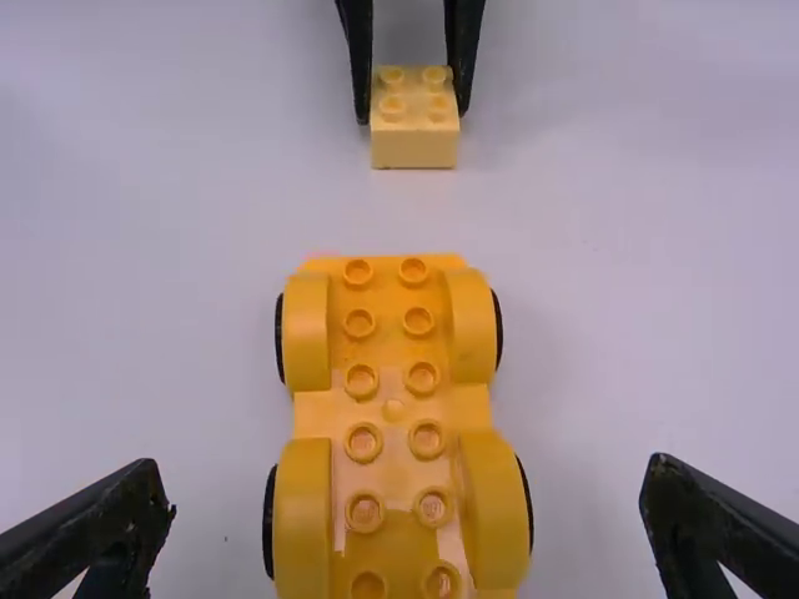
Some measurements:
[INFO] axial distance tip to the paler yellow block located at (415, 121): 11.6 centimeters.
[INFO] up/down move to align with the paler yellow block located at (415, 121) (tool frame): 5.5 centimeters up.
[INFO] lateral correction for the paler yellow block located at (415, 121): 0.4 centimeters right.
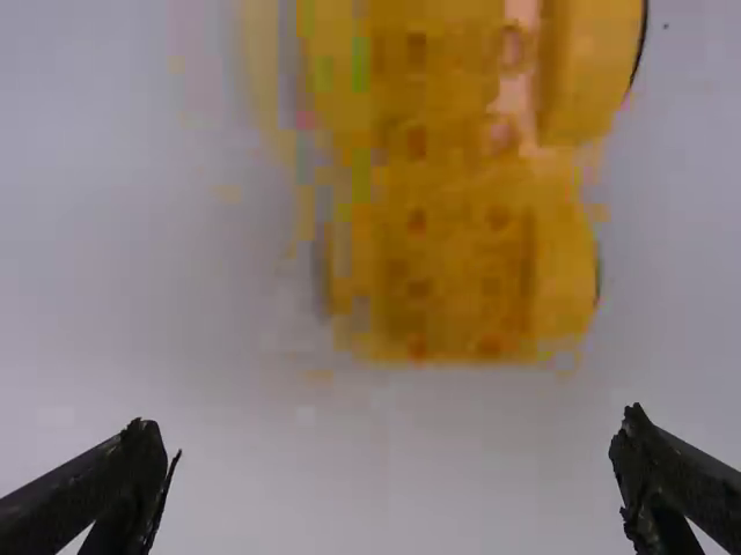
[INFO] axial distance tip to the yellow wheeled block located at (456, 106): 1.7 centimeters.
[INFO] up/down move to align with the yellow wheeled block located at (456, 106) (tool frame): 6.5 centimeters up.
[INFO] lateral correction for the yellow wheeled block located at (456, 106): 1.3 centimeters right.
